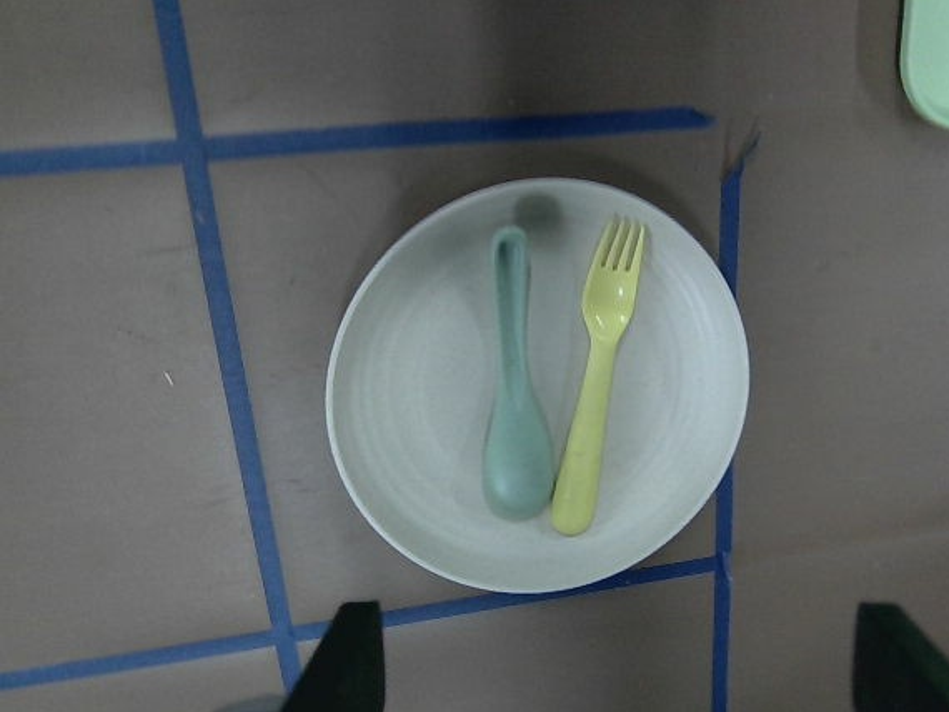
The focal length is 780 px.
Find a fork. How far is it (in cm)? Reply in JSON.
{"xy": [608, 300], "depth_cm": 36.4}
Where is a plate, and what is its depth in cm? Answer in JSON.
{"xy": [412, 361], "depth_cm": 36.6}
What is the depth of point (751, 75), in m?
0.362
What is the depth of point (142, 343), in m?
0.336
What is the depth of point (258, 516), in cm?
37.2
